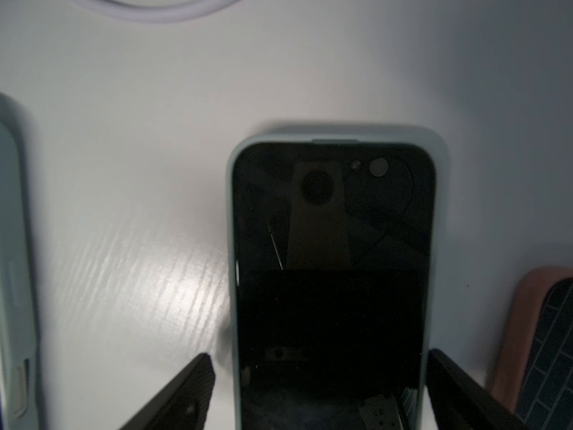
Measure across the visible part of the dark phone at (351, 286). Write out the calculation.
Real size ≈ 7.3 cm
Edge pixels: (236, 286), (427, 286)
Apparent size = 427 - 236 = 191 px
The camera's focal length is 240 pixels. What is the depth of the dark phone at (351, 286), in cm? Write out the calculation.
Distance from the camera = focal length * real size / apparent size = 240 * 7.3 / 191 = 9.2 cm
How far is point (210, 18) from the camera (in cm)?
8.7
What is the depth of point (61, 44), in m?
0.088
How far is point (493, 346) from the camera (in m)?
0.105
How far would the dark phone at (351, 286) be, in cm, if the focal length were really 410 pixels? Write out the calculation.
Distance from the camera = focal length * real size / apparent size = 410 * 7.3 / 191 = 15.7 cm
